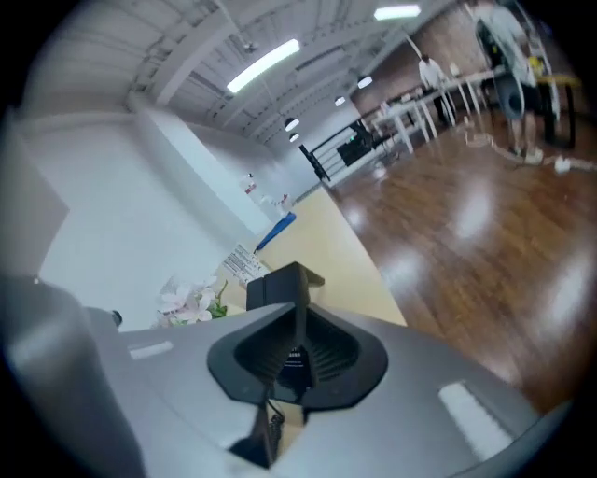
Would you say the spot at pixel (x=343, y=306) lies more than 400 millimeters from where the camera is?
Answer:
no
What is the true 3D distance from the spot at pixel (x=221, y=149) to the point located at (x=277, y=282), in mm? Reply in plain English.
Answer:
Estimated: 2906 millimeters.
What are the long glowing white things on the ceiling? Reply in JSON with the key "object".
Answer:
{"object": "ceiling lights"}
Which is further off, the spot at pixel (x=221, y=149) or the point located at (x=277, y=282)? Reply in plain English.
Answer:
I'd go with the spot at pixel (x=221, y=149).
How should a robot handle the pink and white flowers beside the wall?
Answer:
Grip them lightly by the stem or base so the petals aren't crushed.
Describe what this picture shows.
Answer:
A wide-angle view past a grey and black gripper shows a pale tabletop with flowers, a printed sheet and a blue object along a white wall, with people standing near long white tables on a shiny wooden floor in the background.
